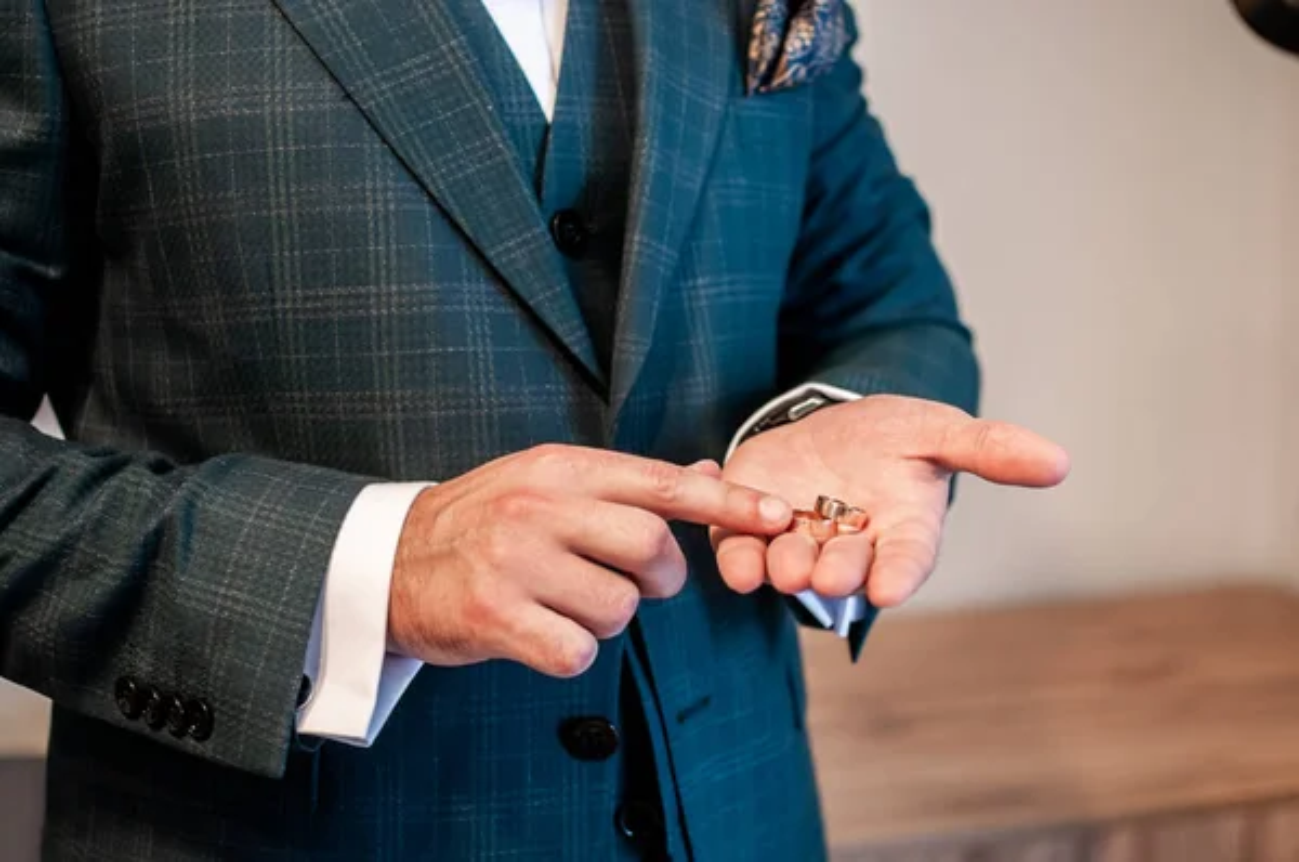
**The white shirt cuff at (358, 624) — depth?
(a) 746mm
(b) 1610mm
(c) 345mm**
(a) 746mm

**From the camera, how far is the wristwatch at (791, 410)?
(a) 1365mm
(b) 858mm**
(b) 858mm

